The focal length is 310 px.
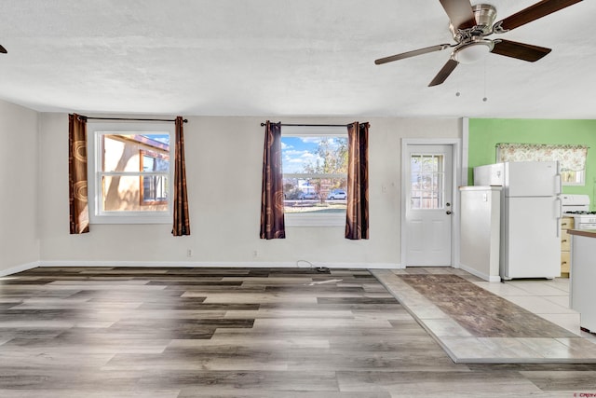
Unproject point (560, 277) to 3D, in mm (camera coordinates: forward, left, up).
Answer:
(4293, -3685, -1100)

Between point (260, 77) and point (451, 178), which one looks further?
point (451, 178)

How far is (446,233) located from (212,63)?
4224mm

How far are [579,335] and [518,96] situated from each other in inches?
109

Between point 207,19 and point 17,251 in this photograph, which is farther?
point 17,251

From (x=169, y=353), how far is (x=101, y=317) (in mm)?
1104

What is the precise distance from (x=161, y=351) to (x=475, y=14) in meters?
3.17

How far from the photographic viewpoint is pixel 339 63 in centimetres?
292

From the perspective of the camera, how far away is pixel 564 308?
310 centimetres

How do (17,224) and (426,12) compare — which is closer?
(426,12)

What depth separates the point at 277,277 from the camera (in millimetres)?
4234

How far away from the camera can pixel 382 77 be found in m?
3.25

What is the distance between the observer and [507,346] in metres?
2.28

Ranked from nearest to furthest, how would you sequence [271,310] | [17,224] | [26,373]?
[26,373] < [271,310] < [17,224]

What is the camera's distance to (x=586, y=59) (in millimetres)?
2801

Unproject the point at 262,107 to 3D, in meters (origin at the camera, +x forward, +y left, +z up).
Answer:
(4.34, 0.51, 1.30)

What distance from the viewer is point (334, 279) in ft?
13.7

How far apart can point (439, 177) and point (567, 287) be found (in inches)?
84.5

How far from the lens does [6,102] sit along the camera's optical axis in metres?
4.19

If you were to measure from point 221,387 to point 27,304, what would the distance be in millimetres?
2669

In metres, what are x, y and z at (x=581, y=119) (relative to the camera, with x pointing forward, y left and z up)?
(4.84, -4.49, 1.25)

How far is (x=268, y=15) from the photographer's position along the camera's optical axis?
85.1 inches

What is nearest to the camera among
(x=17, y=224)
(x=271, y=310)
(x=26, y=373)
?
(x=26, y=373)
